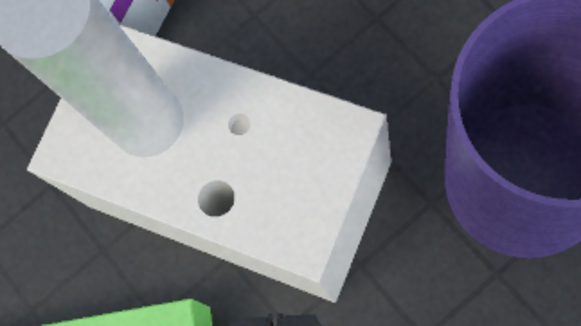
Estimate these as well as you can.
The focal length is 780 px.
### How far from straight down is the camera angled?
19 deg.

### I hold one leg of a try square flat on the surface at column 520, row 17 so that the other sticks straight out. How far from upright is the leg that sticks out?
89 deg.

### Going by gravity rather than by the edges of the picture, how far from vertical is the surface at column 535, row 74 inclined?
1 deg.

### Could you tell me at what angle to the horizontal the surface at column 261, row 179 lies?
0 deg.

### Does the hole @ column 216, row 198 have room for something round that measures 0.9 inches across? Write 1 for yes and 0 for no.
0

